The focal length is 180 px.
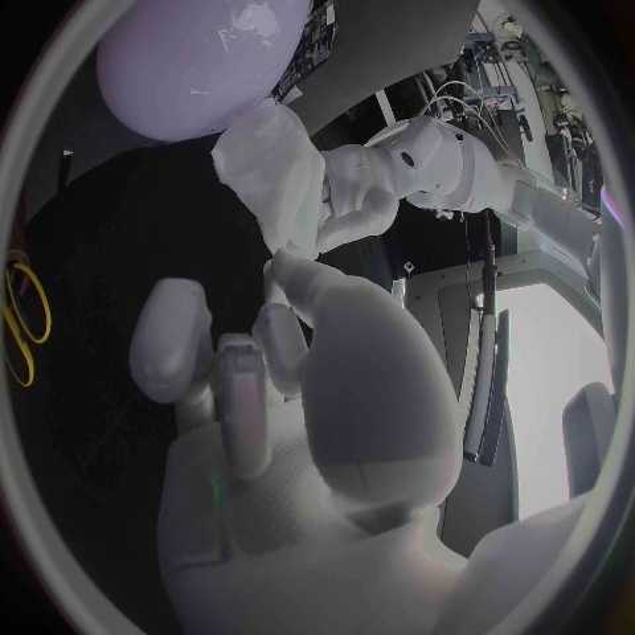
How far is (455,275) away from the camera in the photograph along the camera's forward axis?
205.2 centimetres

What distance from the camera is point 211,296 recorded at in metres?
0.52

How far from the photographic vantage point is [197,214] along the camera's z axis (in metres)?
0.46

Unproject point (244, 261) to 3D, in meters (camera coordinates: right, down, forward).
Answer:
(-0.257, -0.166, 0.623)

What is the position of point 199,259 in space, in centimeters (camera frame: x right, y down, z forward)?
(-35.8, -14.3, 48.0)

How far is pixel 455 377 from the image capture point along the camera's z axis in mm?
1247

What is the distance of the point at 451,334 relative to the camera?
153.6 cm

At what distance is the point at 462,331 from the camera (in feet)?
4.87

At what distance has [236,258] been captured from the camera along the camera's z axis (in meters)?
0.59

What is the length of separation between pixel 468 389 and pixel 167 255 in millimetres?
898

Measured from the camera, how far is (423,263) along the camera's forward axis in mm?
2388

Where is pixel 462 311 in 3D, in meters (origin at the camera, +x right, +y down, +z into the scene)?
(1.726, -0.047, 1.627)

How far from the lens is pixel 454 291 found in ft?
6.16
